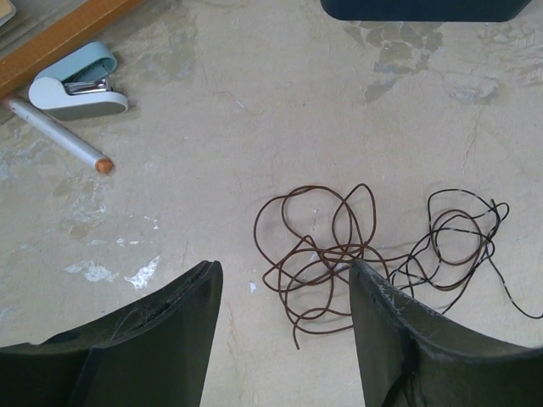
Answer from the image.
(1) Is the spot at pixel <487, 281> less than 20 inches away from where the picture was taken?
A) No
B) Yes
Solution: B
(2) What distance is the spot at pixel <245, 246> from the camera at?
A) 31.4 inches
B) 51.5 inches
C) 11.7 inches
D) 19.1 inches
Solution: C
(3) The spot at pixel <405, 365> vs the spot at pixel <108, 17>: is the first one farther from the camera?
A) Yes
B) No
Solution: B
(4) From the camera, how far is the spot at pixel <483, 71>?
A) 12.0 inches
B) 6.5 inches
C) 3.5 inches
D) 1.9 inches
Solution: A
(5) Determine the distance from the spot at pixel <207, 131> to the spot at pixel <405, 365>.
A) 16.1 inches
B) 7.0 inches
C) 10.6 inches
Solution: C
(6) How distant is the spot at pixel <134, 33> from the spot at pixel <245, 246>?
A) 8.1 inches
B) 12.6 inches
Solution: A
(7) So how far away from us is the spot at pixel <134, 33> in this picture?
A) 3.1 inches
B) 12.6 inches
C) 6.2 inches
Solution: B
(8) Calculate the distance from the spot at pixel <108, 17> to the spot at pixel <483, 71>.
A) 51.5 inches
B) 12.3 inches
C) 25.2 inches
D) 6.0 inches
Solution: B
